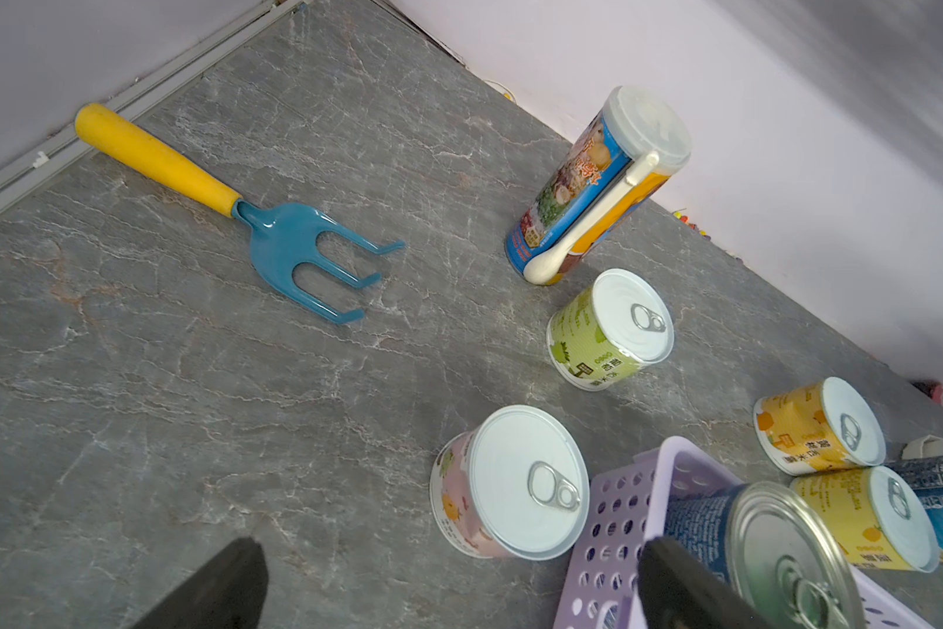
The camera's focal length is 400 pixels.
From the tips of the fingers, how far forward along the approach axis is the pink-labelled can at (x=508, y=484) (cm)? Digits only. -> 9.3
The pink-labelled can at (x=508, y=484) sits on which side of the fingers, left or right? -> right
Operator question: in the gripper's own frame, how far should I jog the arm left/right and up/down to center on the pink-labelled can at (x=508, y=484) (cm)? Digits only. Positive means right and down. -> 3.4, 7.5
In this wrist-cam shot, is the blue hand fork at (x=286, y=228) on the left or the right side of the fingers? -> left
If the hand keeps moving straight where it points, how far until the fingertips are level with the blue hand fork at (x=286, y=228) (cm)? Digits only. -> 22.4
